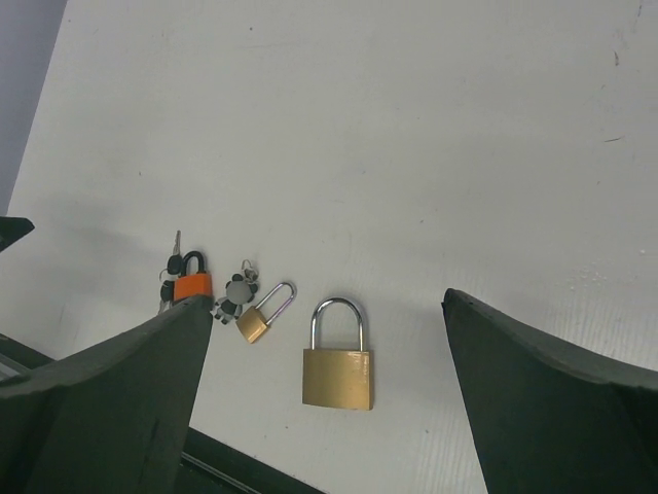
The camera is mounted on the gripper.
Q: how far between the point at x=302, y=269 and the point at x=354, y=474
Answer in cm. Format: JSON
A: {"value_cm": 19.3}
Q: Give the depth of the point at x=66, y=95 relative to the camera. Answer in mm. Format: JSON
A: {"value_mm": 637}
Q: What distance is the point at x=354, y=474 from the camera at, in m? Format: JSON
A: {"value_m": 0.351}
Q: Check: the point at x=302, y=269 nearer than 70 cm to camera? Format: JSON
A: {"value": true}
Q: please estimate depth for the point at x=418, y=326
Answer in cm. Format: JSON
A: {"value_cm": 34.8}
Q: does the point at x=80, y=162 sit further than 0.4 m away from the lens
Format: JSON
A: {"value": true}
